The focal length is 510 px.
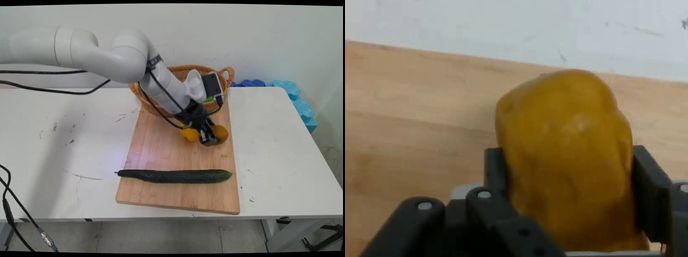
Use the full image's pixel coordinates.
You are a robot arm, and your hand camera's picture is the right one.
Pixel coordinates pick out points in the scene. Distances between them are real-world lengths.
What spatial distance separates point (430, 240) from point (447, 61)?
201 millimetres

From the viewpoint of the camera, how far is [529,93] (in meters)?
0.189

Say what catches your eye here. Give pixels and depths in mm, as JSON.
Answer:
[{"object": "fruit", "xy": [567, 150], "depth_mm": 173}]

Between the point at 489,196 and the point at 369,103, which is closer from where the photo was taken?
the point at 489,196

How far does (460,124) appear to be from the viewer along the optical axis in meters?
0.312

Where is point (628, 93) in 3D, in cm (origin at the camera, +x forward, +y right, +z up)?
(31.1, 6.7, 2.1)

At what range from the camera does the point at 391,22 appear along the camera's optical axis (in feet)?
1.120

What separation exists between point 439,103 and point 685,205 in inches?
7.94

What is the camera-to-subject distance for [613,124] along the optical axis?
0.594ft

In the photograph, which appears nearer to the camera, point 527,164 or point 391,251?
point 391,251

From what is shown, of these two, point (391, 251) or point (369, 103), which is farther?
point (369, 103)

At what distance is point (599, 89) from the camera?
7.46 inches

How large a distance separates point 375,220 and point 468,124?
0.261 ft

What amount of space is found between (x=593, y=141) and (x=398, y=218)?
0.073 meters

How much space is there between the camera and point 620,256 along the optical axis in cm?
12.1

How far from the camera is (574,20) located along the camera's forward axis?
33.7cm

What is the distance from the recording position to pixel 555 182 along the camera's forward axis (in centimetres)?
17.3

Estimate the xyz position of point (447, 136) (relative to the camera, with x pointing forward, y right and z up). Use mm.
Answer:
(310, -42, -5)
